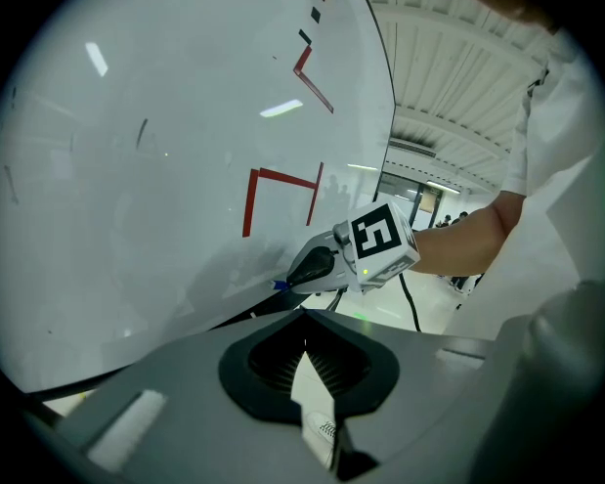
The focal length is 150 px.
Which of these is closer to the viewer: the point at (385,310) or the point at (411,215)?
The point at (385,310) is closest.
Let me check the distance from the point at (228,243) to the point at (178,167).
Roughly 0.093 m.
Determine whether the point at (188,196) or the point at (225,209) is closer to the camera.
The point at (188,196) is closer.
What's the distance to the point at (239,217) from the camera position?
It's 0.160 m away.
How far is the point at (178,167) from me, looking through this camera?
Close to 0.090 m.
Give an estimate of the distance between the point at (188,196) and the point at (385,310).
I get 2.548 m.
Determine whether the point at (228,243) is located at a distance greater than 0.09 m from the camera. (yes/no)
yes
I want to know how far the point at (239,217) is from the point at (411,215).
Somewhere around 4.936 m.
